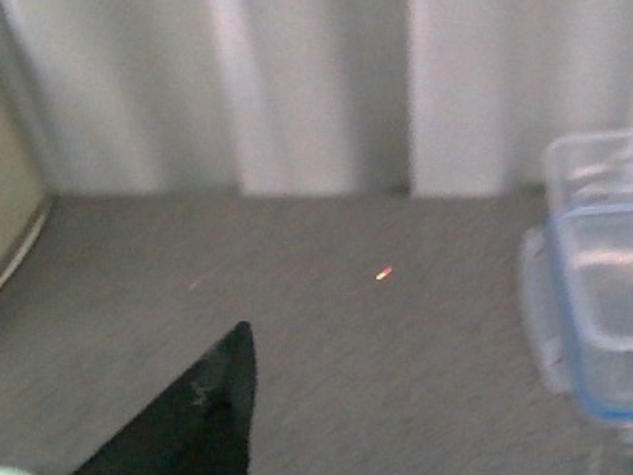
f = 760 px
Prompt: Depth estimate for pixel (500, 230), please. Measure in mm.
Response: Looks like 582 millimeters.

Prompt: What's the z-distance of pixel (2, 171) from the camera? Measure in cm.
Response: About 59.3 centimeters.

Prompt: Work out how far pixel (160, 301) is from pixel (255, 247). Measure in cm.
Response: I get 8.3 centimeters.

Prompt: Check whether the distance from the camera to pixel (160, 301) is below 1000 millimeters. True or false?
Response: true

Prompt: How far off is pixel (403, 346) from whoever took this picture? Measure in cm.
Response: Close to 50.7 centimeters.

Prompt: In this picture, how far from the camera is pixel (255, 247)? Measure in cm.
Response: Its depth is about 61.6 centimeters.

